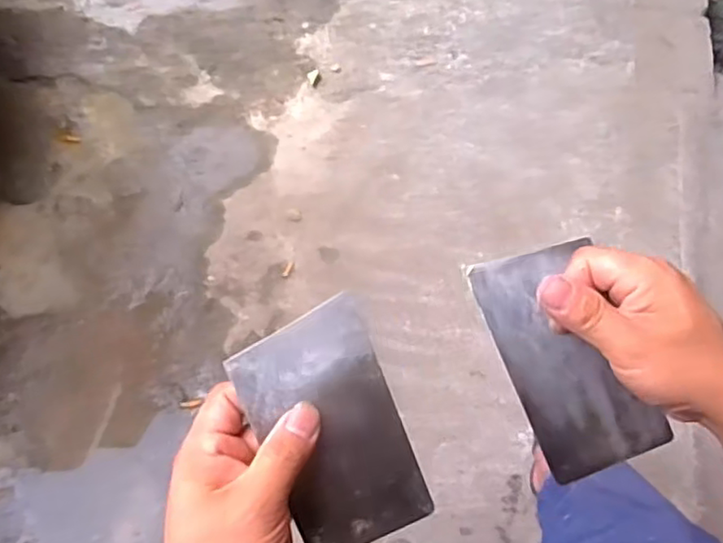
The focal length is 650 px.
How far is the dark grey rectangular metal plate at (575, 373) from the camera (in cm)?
37.9
